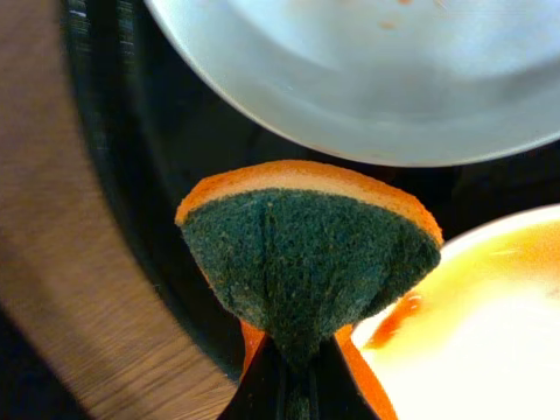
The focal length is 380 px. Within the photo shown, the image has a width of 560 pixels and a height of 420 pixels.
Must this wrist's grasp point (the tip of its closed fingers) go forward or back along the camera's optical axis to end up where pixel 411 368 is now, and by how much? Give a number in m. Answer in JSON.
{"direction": "forward", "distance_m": 0.049}

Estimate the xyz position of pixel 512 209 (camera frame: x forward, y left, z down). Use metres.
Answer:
(0.129, -0.083, 0.000)

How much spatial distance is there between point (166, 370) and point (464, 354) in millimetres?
154

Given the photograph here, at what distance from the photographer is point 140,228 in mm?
163

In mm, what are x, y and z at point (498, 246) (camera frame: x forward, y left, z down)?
(126, -76, 13)

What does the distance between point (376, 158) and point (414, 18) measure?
4.8cm

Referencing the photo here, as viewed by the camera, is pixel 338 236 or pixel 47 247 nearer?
pixel 338 236

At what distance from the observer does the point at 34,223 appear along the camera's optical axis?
0.679ft

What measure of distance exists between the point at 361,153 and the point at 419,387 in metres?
0.10

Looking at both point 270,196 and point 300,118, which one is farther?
point 300,118

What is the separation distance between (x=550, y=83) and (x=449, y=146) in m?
0.04

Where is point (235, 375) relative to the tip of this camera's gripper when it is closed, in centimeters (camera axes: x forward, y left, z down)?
(7.3, 2.5, 3.9)

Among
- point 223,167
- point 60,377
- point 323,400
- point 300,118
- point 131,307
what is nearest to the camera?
point 323,400

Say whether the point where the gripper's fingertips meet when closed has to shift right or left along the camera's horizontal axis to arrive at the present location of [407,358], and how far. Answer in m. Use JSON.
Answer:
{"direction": "right", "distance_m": 0.045}

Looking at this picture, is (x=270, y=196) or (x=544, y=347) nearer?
(x=270, y=196)

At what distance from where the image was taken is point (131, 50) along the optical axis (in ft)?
0.51

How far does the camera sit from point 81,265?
0.21 metres

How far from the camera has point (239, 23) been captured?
0.14 m

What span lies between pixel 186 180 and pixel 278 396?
12.0 cm

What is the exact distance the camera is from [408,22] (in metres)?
0.12

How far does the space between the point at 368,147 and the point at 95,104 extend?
0.351ft

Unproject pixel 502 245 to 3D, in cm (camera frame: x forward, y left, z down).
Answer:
(12.6, -7.7, 1.2)

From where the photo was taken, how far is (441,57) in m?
0.12

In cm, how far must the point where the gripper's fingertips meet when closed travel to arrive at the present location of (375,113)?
8.0

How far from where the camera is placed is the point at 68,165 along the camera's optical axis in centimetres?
18.9

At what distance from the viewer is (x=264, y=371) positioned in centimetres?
6.9

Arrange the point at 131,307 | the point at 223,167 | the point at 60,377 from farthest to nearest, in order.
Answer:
the point at 60,377
the point at 131,307
the point at 223,167
